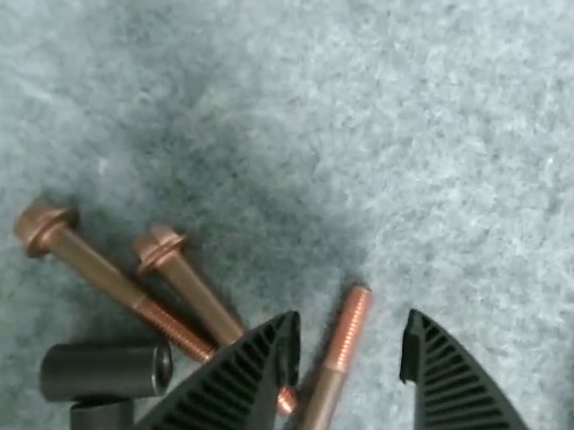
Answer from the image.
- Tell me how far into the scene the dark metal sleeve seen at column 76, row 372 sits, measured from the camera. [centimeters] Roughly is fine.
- 13 cm
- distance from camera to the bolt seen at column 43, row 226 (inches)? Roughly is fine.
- 6 in
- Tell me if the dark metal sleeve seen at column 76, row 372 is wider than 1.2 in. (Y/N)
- N
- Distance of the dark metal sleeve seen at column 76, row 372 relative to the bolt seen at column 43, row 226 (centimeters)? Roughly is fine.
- 5 cm
